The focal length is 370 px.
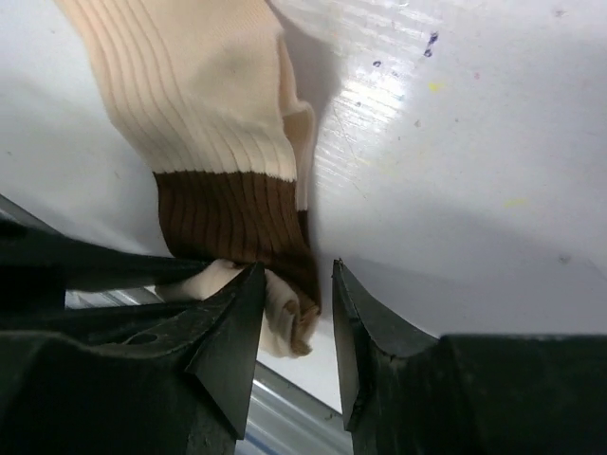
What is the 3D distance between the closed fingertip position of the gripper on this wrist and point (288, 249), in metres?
0.01

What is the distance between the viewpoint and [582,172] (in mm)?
100

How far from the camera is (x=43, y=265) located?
0.425 ft

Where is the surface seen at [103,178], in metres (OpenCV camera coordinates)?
(-0.114, -0.026, 0.204)

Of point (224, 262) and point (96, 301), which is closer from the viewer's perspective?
point (224, 262)

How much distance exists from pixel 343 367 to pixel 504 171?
7.4 centimetres

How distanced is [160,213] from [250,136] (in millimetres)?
68

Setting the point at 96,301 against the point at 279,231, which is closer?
the point at 279,231

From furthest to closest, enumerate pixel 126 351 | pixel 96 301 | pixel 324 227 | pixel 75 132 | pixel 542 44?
1. pixel 96 301
2. pixel 75 132
3. pixel 324 227
4. pixel 542 44
5. pixel 126 351

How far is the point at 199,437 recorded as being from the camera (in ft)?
0.24

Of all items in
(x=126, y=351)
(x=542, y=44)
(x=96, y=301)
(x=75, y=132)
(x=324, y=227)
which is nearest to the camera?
(x=126, y=351)

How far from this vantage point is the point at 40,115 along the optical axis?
20.4 cm

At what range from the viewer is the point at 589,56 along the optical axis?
0.09 m

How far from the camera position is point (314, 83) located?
0.12 m

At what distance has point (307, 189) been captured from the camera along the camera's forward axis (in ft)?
0.47

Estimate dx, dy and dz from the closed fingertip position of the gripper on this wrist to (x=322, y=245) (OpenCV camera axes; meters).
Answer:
(0.010, -0.010, 0.005)

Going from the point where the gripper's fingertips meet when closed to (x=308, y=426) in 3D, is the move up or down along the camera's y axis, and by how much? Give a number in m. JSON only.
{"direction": "down", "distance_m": 0.101}

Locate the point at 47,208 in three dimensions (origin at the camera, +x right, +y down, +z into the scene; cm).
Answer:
(-17.9, -1.2, 25.0)

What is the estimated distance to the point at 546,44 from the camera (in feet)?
0.30

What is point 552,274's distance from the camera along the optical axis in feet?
0.38

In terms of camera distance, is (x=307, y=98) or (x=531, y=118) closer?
(x=531, y=118)

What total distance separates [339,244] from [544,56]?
90 millimetres

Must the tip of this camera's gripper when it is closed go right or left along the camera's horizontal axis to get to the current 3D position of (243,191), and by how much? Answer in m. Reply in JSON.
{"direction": "left", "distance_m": 0.022}

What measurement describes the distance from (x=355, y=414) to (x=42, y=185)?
25.2 centimetres

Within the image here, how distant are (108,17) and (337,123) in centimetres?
9.7

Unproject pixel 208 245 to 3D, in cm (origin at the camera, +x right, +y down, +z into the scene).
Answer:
(-4.6, 0.9, 16.8)

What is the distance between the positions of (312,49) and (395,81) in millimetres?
29
